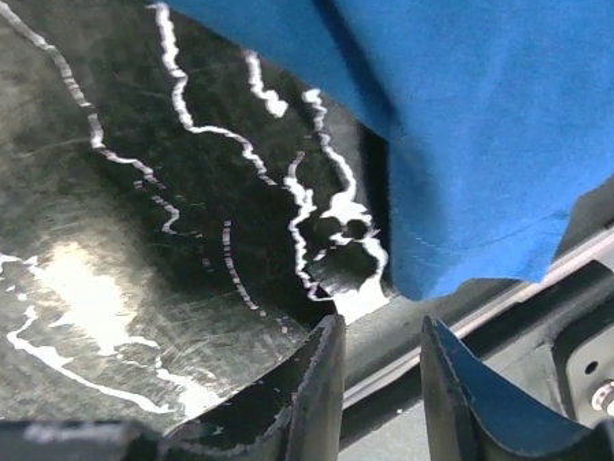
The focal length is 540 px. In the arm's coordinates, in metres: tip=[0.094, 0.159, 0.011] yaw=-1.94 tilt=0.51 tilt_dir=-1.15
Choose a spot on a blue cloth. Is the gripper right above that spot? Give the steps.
Blue cloth: pixel (494, 51)
Going straight down, the gripper lands at: (372, 315)
Error right in the picture ≈ 0.023 m
Error up in the picture ≈ 0.072 m
Picture right, in the arm's axes = (cos(yaw), sin(yaw)) = (cos(-1.94), sin(-1.94)) = (-0.361, -0.933)
Picture up, in the arm's axes = (-sin(yaw), cos(yaw)) = (0.933, -0.361)
Move = error right × picture right + error up × picture up = 0.023 × (-0.361, -0.933) + 0.072 × (0.933, -0.361) = (0.059, -0.047) m
New position = tip + move = (0.094, 0.159) + (0.059, -0.047) = (0.153, 0.112) m
Length of the move = √(0.059² + (-0.047)²) = 0.075 m
Lined up (within 0.02 m)? 0.075 ≥ 0.02, so no
